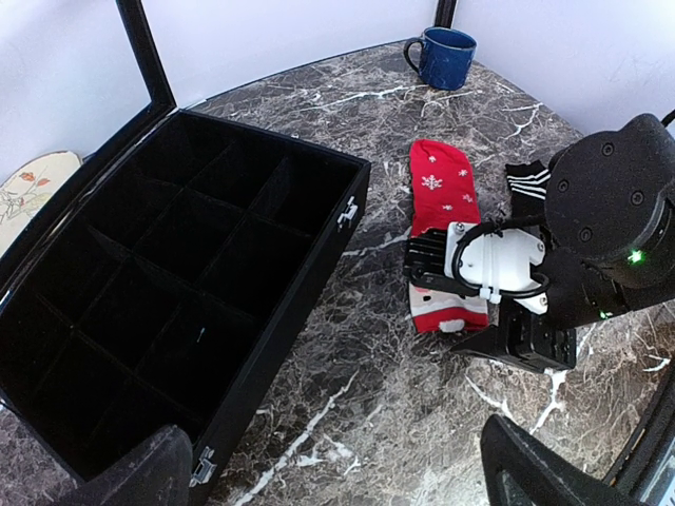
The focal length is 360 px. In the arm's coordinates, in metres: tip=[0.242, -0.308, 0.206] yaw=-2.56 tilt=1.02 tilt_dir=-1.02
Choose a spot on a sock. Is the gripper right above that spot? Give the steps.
Sock: pixel (444, 194)
Going straight down, the gripper lands at: (324, 463)
Gap right in the image ≈ 0.139 m
Gap up in the image ≈ 0.274 m
Image right, in the arm's axes = (cos(yaw), sin(yaw)) = (cos(-2.56), sin(-2.56)) = (-0.836, -0.549)
Image up, in the arm's axes = (-sin(yaw), cos(yaw)) = (0.549, -0.836)
Move = gap right · image right + gap up · image up = 0.139 · (-0.836, -0.549) + 0.274 · (0.549, -0.836) = (0.034, -0.305) m
Target = tip + move = (0.242, -0.308) + (0.034, -0.305) = (0.276, -0.613) m
Distance to move = √(0.034² + (-0.305)²) = 0.307 m
Lined up (within 0.02 m)? 0.307 ≥ 0.02, so no
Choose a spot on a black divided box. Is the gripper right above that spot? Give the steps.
Black divided box: pixel (158, 313)
Going straight down, the gripper lands at: (324, 463)
Gap right in the image ≈ -0.153 m
Gap up in the image ≈ 0.123 m
Image right, in the arm's axes = (cos(yaw), sin(yaw)) = (cos(-2.56), sin(-2.56)) = (-0.836, -0.549)
Image up, in the arm's axes = (-sin(yaw), cos(yaw)) = (0.549, -0.836)
Move = gap right · image right + gap up · image up = -0.153 · (-0.836, -0.549) + 0.123 · (0.549, -0.836) = (0.195, -0.019) m
Target = tip + move = (0.242, -0.308) + (0.195, -0.019) = (0.437, -0.327) m
Distance to move = √(0.195² + (-0.019)²) = 0.196 m
Lined up (within 0.02 m)? 0.196 ≥ 0.02, so no
